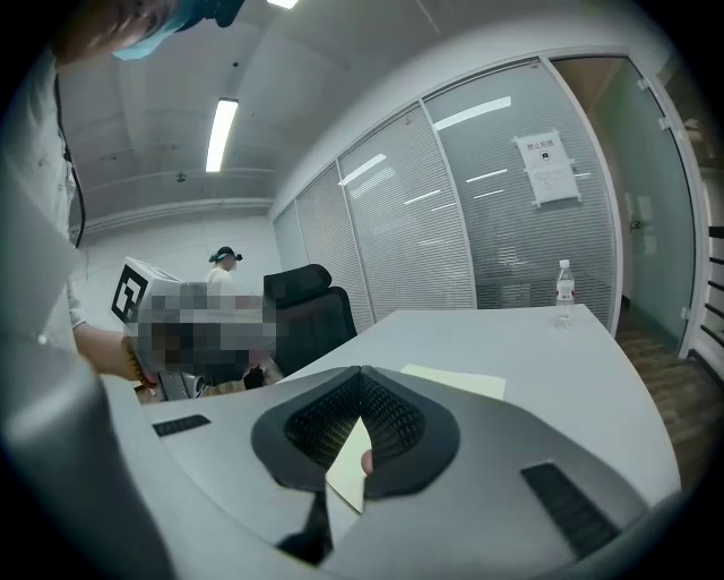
Q: Depth-wise, which is further back, the spot at (x=329, y=133) or the spot at (x=397, y=185)?
[1] the spot at (x=329, y=133)
[2] the spot at (x=397, y=185)
A: [1] the spot at (x=329, y=133)
Q: From where this photo was taken, how far away is the spot at (x=487, y=213)?
[1] 1.0 m
[2] 0.7 m
[3] 1.4 m
A: [1] 1.0 m
Q: am i right that the spot at (x=403, y=341) is further from camera than the spot at (x=291, y=223)
[1] No
[2] Yes
A: [1] No
Q: I want to know how far the spot at (x=488, y=177) is from the camera.
[1] 1.6 m
[2] 0.5 m
[3] 0.3 m
[4] 0.9 m
A: [4] 0.9 m
Q: Find the distance between the spot at (x=403, y=341) and the spot at (x=291, y=223).
[1] 2.8 m
[2] 5.2 m
A: [1] 2.8 m
Q: Is the camera more than 1.3 m away from the spot at (x=302, y=220)?
[1] No
[2] Yes
A: [2] Yes
Q: dist the spot at (x=302, y=220) to the spot at (x=488, y=177)?
[1] 1.3 m
[2] 4.2 m
[3] 2.4 m
[4] 7.3 m
A: [3] 2.4 m
